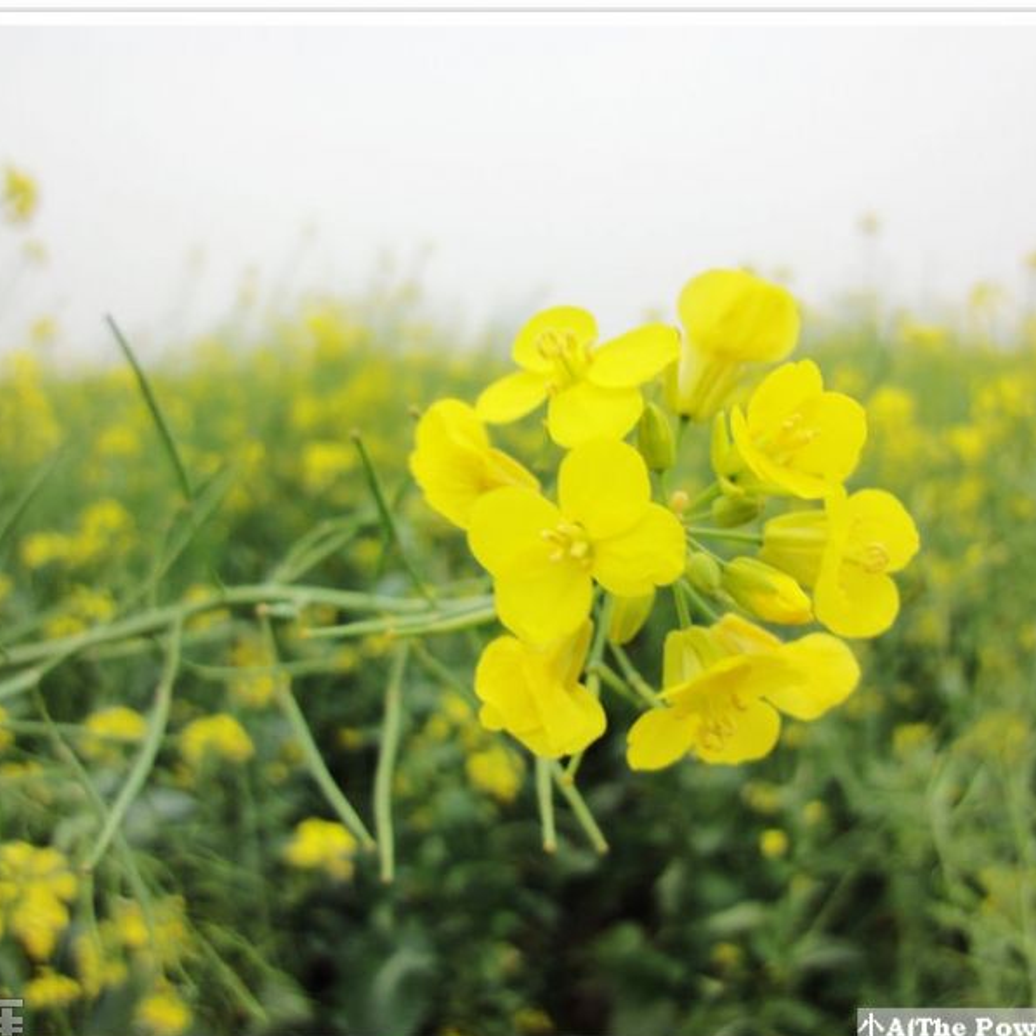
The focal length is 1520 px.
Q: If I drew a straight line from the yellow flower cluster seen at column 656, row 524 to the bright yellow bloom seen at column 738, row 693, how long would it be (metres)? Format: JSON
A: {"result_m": 0.018}
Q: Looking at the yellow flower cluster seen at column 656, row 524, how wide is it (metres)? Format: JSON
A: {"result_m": 0.042}
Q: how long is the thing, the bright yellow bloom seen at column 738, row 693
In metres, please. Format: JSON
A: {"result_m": 0.021}
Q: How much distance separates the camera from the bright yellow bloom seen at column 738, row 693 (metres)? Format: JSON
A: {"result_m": 0.133}
